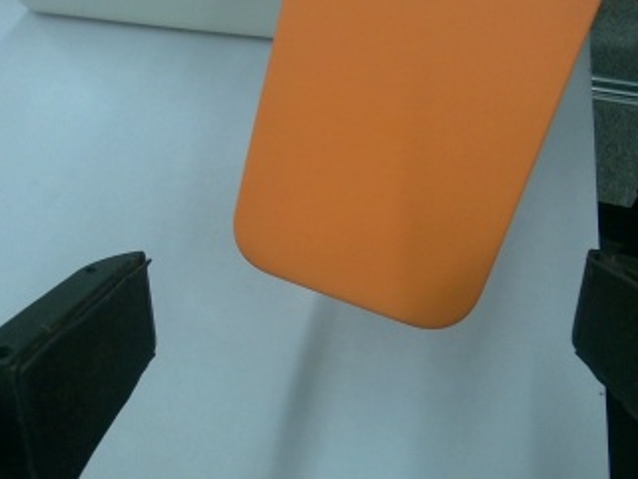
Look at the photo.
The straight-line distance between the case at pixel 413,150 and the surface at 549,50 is 0.038 m.
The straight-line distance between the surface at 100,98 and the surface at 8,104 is 0.061 m.
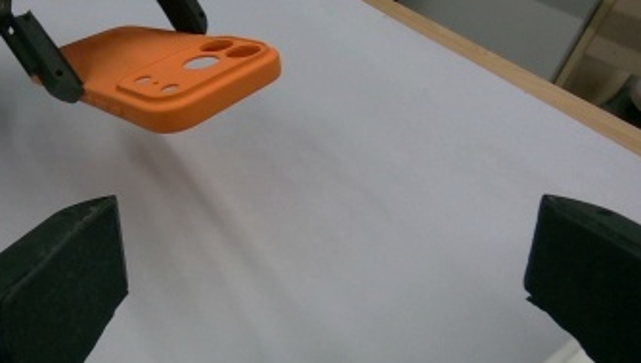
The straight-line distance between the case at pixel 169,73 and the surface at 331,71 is 0.263 m.
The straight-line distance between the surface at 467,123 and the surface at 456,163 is 0.066 m.
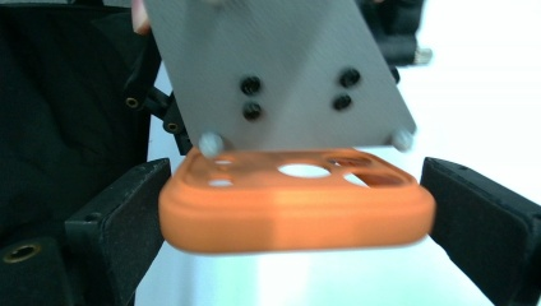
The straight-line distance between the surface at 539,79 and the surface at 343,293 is 0.322 m.
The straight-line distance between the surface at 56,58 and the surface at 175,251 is 0.231 m.
